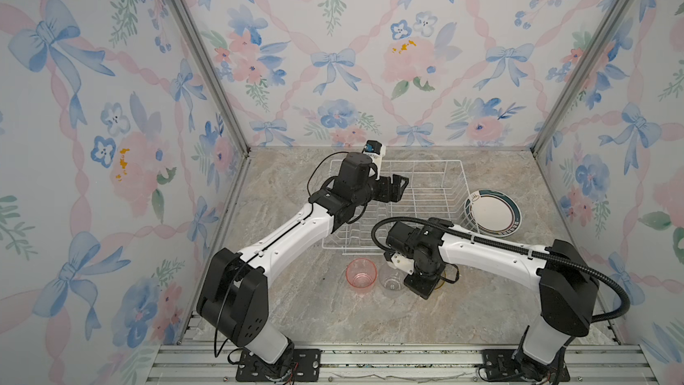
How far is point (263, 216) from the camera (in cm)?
103.5
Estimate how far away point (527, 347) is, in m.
0.633
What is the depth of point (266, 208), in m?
1.055
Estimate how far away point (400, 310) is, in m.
0.845
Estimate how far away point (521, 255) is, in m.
0.494
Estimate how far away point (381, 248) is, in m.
0.756
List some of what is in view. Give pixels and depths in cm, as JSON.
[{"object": "pink plastic cup", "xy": [361, 272], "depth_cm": 90.1}, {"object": "aluminium base rail", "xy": [344, 366], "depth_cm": 76.6}]
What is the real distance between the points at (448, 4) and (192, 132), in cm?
83.7
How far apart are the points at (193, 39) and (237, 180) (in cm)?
50.9
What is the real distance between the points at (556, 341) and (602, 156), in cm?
62.9
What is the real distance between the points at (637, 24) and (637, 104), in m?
0.208
